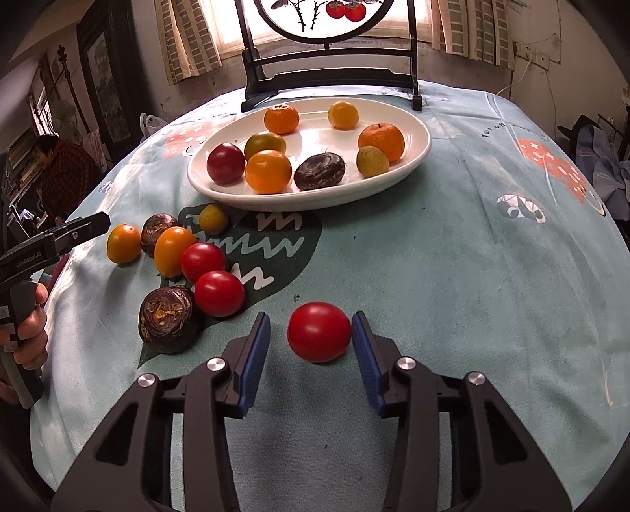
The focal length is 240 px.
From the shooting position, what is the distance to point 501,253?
5.37 inches

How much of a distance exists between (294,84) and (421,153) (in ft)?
1.327

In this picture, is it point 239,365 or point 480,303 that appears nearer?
point 239,365

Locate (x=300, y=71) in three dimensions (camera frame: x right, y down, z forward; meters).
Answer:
(-0.024, -0.392, 0.403)

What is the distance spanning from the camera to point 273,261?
167 mm

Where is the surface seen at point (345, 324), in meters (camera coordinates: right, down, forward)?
(0.016, 0.032, 0.110)

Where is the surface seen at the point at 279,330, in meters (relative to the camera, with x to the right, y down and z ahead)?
(-0.018, 0.042, 0.133)

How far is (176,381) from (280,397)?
0.057 metres

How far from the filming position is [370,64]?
78.2 centimetres

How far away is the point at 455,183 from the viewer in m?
0.188

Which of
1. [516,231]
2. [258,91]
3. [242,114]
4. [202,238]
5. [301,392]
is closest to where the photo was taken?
[301,392]

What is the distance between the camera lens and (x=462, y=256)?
0.466 feet

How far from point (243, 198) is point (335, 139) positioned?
16.5 cm

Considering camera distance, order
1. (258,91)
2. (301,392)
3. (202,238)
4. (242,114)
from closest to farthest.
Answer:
1. (301,392)
2. (202,238)
3. (242,114)
4. (258,91)

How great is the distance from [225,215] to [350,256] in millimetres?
106

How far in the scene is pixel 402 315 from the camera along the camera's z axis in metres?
0.126

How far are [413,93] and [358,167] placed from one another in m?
0.304

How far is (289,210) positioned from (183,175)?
0.633 ft

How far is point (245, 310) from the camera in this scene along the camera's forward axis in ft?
0.476

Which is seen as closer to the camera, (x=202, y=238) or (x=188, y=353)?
(x=188, y=353)

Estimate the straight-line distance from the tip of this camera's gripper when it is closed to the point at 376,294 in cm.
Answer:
4.0

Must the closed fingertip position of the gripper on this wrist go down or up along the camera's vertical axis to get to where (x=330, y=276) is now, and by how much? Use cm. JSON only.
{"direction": "up", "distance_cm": 2.4}

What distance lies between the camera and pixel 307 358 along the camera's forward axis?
0.108 metres

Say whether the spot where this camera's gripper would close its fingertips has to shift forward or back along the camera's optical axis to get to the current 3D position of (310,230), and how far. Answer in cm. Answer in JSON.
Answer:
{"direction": "forward", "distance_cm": 4.5}

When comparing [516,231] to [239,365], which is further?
[516,231]

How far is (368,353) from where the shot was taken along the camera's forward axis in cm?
8.5

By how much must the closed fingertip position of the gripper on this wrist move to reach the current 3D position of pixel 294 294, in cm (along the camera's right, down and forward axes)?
(-1.2, -1.4, 1.8)
